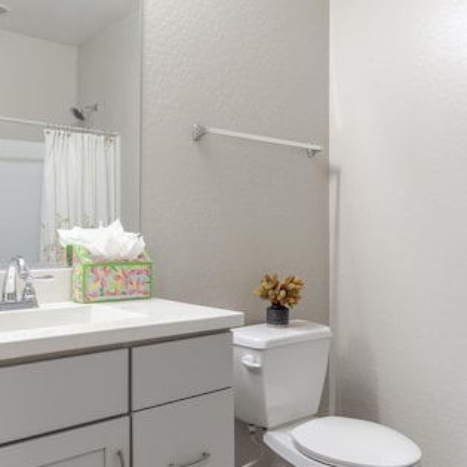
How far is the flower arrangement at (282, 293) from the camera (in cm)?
186.5
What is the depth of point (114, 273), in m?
1.498
